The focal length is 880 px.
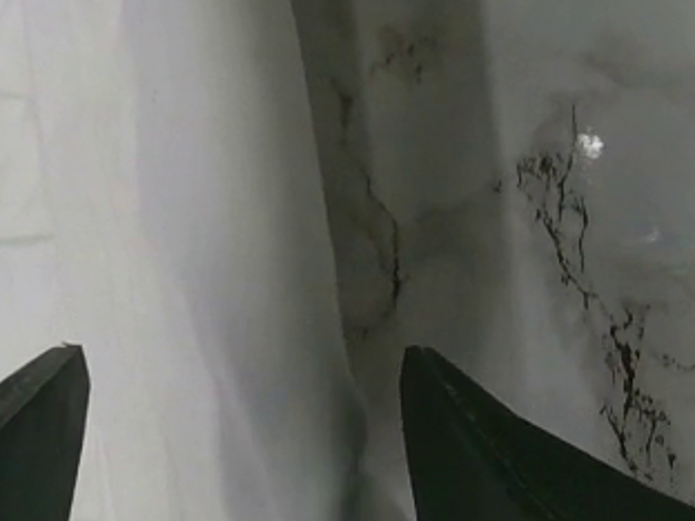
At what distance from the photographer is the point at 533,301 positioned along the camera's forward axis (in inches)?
7.14

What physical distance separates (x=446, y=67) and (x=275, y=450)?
9.5cm

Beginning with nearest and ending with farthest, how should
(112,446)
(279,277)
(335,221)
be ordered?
(279,277), (335,221), (112,446)

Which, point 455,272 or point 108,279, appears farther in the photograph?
point 108,279

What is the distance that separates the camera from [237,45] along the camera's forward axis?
0.138m

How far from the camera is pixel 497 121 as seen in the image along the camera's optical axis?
0.186 m

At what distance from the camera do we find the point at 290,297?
5.45 inches

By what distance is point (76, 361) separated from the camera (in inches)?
5.44

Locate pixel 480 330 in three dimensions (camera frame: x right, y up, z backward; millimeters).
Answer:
(27, -15, -186)

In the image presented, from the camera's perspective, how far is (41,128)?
0.225 meters

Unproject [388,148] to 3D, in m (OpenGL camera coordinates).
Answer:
(0.009, 0.025, -0.197)

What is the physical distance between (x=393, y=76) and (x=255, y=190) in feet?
0.236

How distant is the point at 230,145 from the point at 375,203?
6.7 centimetres

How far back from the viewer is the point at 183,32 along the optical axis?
0.137 meters

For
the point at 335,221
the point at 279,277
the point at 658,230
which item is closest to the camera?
the point at 279,277

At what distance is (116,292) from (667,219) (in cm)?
13.1

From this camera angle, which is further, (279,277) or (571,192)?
(571,192)

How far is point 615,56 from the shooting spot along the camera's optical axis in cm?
17.6

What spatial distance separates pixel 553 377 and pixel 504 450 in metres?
0.085

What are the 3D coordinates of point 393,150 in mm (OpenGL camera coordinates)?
(10, 25, -197)

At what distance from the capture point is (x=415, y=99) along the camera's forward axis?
0.195 meters

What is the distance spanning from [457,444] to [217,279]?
0.050 meters

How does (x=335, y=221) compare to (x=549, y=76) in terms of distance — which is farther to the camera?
(x=335, y=221)
